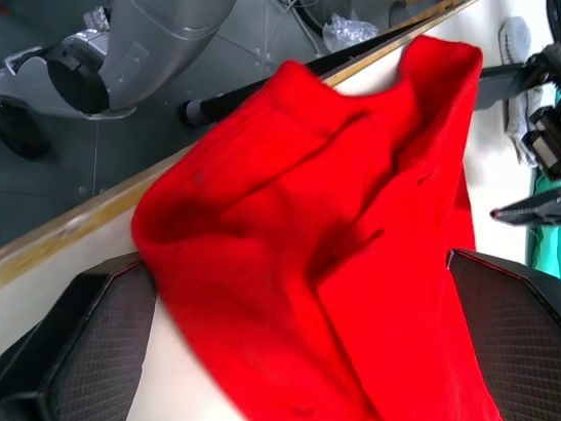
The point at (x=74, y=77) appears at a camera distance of 44.2 centimeters.
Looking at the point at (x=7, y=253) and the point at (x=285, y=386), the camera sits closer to the point at (x=7, y=253).
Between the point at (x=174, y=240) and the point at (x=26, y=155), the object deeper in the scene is the point at (x=26, y=155).
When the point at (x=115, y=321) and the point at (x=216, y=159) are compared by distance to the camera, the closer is the point at (x=115, y=321).
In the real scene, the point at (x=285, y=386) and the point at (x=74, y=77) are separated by 44.3 centimeters, point to point.
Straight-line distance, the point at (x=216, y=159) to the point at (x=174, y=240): 2.5 centimeters.
